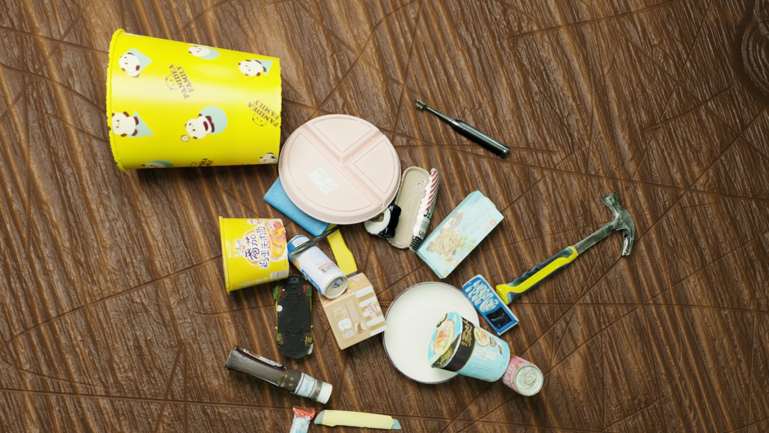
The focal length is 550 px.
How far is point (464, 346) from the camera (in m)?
0.947
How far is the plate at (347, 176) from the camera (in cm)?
102.2
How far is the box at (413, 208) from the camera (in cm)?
106.0
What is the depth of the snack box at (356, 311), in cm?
101.1
